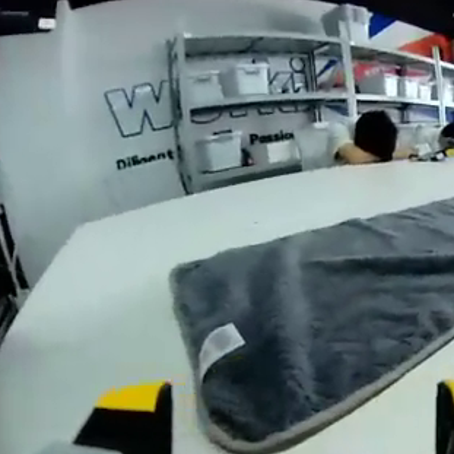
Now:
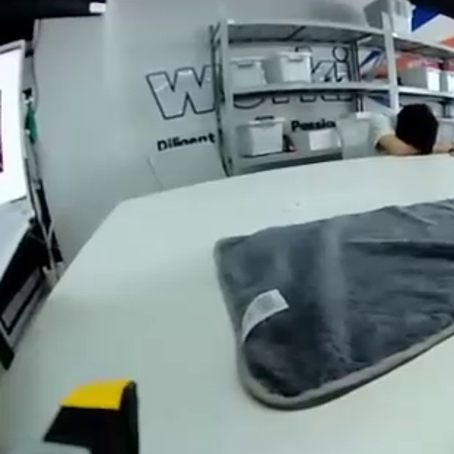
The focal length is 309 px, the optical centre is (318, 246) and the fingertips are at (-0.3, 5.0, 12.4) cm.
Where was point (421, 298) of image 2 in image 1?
[389, 321]
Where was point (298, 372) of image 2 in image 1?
[261, 415]
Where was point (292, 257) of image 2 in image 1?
[250, 283]
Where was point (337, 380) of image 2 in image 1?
[304, 421]
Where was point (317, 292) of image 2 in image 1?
[277, 322]
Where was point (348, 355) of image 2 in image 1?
[313, 392]
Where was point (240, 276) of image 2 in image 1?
[196, 307]
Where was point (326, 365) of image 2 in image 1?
[290, 405]
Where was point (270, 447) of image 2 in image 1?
out of view
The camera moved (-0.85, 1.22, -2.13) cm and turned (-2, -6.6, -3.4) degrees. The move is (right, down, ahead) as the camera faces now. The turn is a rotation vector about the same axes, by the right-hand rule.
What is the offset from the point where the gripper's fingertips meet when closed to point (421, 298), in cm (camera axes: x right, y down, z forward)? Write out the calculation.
Match in image 1: (389, 321)
Lens distortion: small
With the camera's turn undone = (389, 321) rotated by (2, 6.6, 3.4) degrees = (422, 317)
Shift in y = 317 − 298 = 19 px
Pixels from centre = 317 − 246 = 71 px
Depth = (focal length × move down − pixels from centre × move ahead) / shift = (309 × 1.22 − 71 × (-2.13)) / 19 = (376.98 − (-151.23)) / 19 = 528.21 / 19 = 27.8 cm
Right of the camera ≈ 9.7 cm
Down from the camera ≈ 4.9 cm
Offset = (right, down, depth) − fingertips = (9.7, 4.9, 27.8) − (-0.3, 5.0, 12.4) = (10.0, -0.1, 15.4) cm
Would closing now pinch that exact spot? no
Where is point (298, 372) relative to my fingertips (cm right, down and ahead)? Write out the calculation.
Match in image 1: (261, 415)
Lens distortion: too large to triangulate
Depth ≈ 20.6 cm
Right of the camera ≈ -1.4 cm
Down from the camera ≈ 9.0 cm
Offset = (right, down, depth) − fingertips = (-1.4, 9.0, 20.6) − (-0.3, 5.0, 12.4) = (-1.1, 4.0, 8.2) cm
Would closing now pinch that exact spot? no
